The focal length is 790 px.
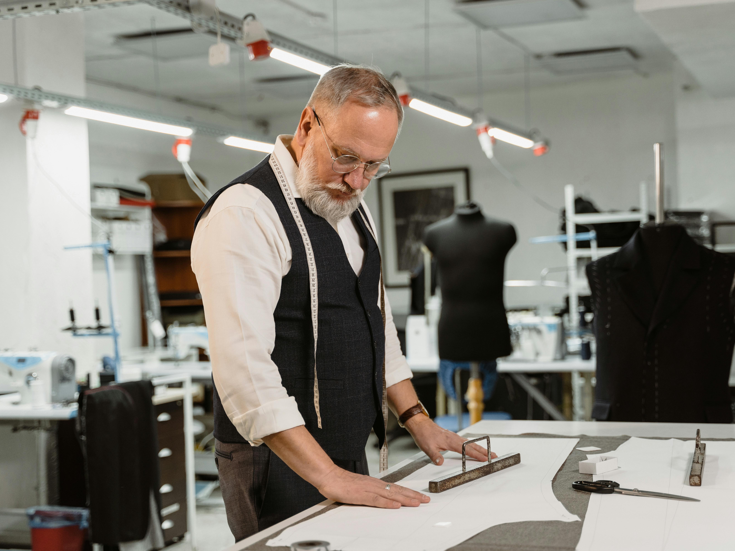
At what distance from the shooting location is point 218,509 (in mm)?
4840

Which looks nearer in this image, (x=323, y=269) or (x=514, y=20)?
(x=323, y=269)

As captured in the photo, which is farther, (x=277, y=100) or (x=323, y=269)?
(x=277, y=100)

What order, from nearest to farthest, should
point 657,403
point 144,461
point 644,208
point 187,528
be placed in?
point 657,403
point 144,461
point 187,528
point 644,208

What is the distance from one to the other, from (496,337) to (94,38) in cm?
362

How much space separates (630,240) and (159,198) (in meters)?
5.77

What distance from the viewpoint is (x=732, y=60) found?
182 inches

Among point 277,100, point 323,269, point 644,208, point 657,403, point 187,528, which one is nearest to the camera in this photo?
point 323,269

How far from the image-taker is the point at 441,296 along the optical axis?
14.9 ft

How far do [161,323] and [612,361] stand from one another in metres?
5.53

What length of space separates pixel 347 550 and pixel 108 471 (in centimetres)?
252

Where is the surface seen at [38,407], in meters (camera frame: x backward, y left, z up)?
(-3.76, 1.55, -0.63)

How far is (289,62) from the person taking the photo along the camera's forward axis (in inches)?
138

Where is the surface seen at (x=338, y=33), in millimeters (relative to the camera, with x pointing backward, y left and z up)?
(-5689, 212, 1743)

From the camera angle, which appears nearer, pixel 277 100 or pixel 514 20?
pixel 514 20

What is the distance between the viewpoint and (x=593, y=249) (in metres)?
5.29

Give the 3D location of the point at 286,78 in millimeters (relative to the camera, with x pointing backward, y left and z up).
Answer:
(-7043, 717, 1753)

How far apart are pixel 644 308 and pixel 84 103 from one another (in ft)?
9.73

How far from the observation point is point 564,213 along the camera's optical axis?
5994 mm

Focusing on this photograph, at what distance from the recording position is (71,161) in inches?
181

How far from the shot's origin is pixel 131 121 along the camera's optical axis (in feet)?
14.2

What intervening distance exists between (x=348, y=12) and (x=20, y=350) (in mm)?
2895

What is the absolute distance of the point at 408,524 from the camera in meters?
1.20
